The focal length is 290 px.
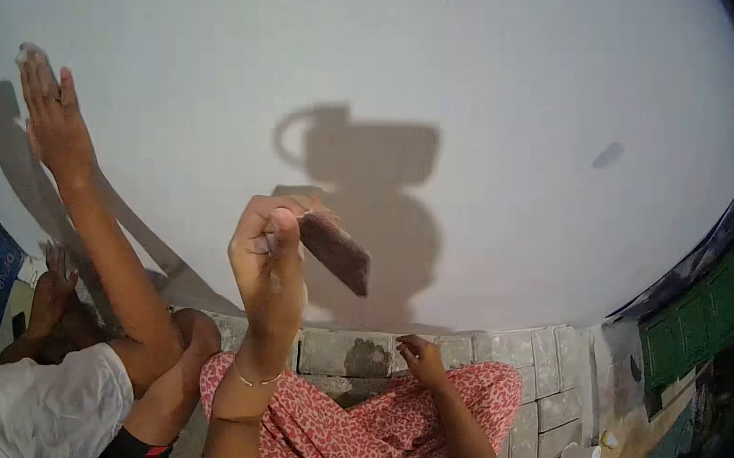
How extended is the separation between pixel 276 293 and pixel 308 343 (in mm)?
488

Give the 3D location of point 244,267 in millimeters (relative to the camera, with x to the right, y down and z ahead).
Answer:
(-87, 28, 192)

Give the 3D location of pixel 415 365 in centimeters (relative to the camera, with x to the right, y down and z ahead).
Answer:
(9.6, 25.6, 49.5)

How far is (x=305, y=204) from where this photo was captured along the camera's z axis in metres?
0.188

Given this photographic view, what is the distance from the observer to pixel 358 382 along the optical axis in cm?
58.8

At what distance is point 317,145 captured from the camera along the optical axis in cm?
24.3

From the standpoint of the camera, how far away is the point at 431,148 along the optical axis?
9.76 inches

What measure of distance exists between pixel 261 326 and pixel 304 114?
17.5 centimetres

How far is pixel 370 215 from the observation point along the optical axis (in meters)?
0.325

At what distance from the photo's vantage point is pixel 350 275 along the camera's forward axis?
0.714ft

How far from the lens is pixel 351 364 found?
60.5 cm

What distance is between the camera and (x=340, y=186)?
0.284 metres

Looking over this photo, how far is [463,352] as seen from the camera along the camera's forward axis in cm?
67.1

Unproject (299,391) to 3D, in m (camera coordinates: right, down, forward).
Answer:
(-0.105, 0.272, 0.415)
